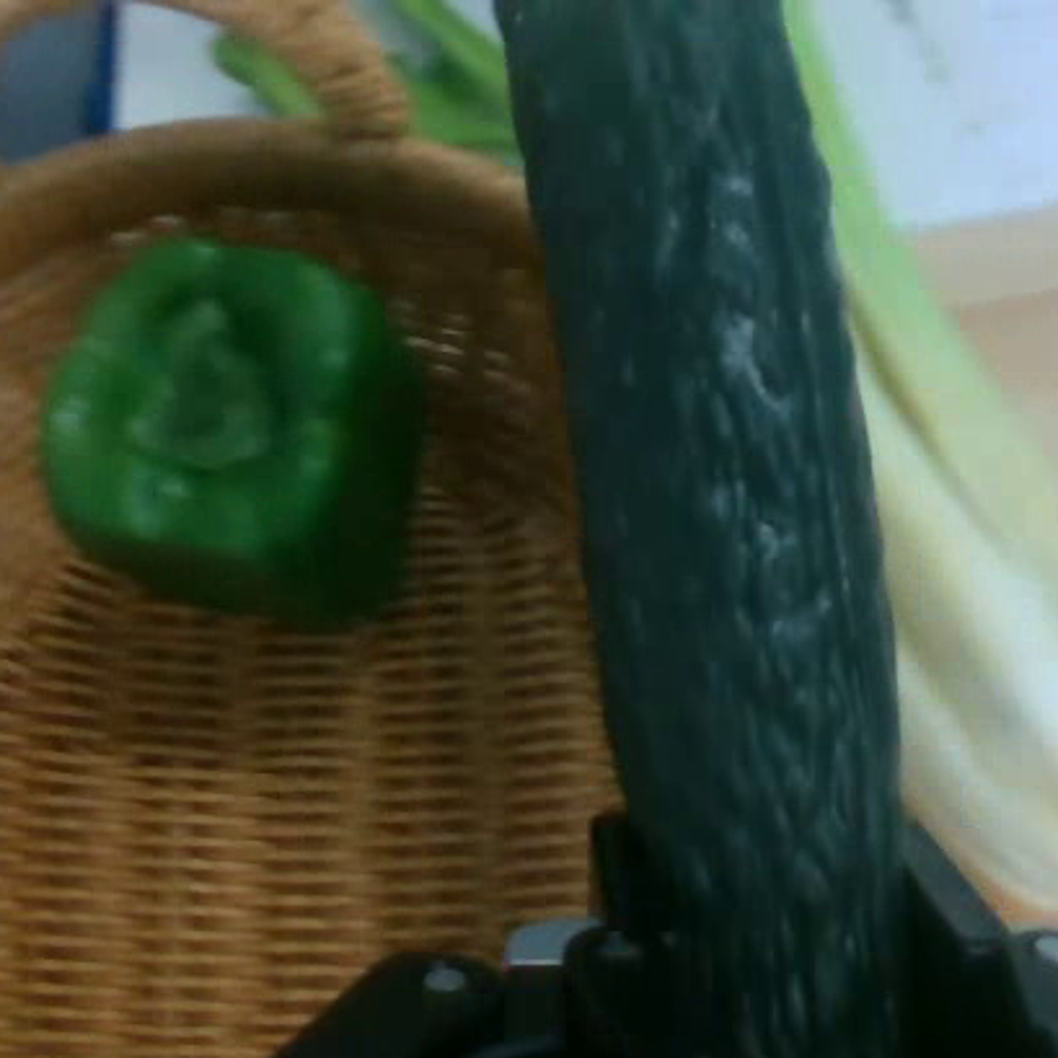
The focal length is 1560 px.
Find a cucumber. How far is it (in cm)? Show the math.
Location: (663, 117)
Edges: (590, 586), (879, 542)
Size in the image = sqrt((879 - 590)**2 + (586 - 542)**2) = 292 px
Actual size ~ 2.9 cm
Distance = focal length * actual size / size in the image = 1560 * 2.9 / 292 = 15.5 cm
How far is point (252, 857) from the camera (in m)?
0.37
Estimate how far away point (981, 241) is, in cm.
37.5
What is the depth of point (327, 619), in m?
0.36
